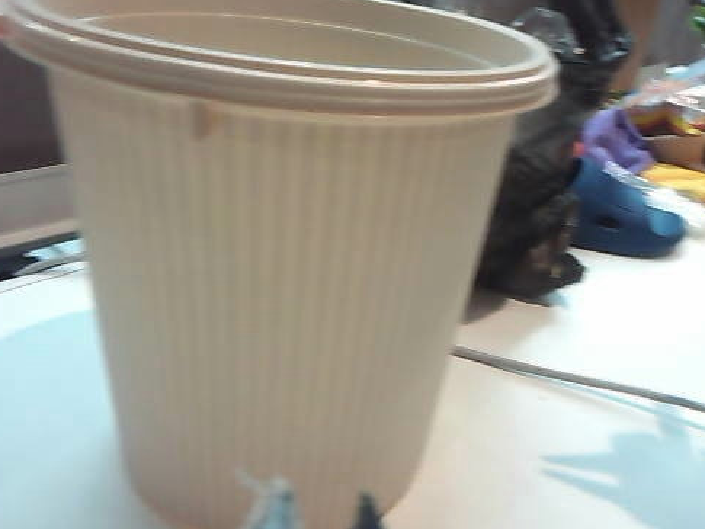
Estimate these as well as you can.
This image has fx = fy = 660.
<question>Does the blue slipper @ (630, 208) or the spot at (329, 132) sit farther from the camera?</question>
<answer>the blue slipper @ (630, 208)</answer>
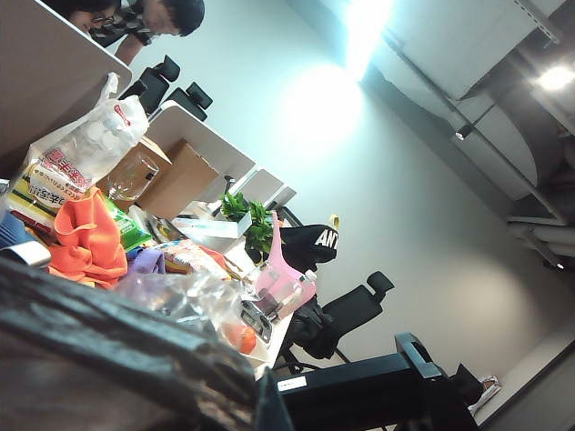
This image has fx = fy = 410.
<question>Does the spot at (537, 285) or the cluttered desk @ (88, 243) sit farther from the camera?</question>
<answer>the spot at (537, 285)</answer>
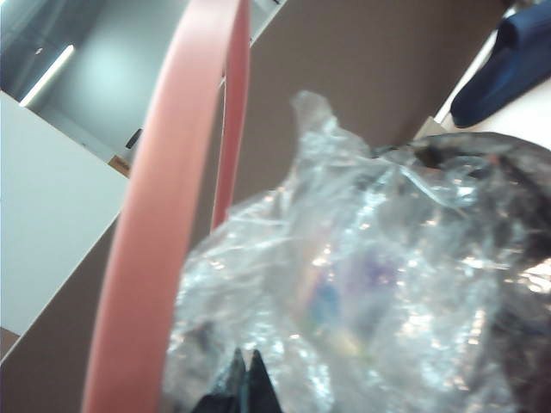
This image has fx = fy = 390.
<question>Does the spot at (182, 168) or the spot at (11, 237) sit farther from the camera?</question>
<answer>the spot at (11, 237)</answer>
